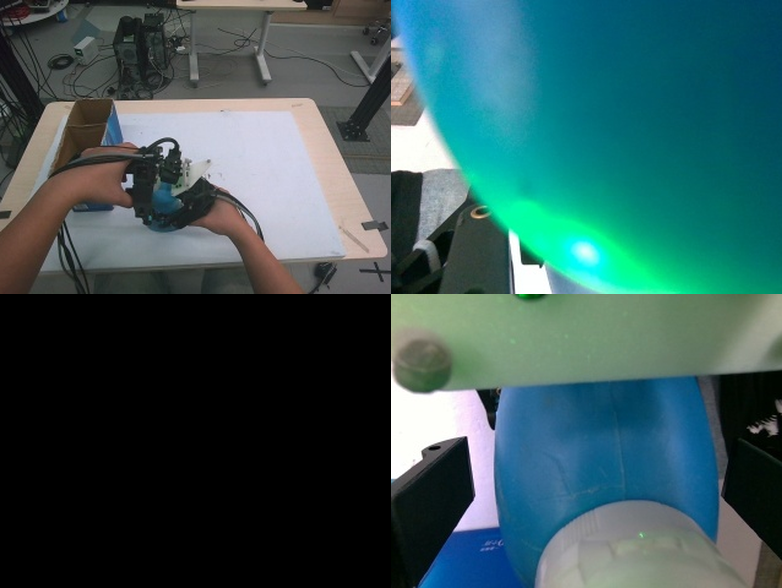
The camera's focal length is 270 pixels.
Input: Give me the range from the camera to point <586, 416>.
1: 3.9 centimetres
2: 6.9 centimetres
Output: 2
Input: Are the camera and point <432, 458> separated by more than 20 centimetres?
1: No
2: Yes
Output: 1
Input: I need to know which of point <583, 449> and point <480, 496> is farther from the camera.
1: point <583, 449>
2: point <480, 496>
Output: 2
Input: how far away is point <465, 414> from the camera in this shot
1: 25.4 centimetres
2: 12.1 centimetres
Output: 1
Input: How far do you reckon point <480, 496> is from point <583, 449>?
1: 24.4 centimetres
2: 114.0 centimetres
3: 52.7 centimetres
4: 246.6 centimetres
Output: 1
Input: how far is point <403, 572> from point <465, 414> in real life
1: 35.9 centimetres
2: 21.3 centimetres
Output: 2
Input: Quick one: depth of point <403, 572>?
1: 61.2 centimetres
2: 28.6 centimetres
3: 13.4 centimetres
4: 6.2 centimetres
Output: 4
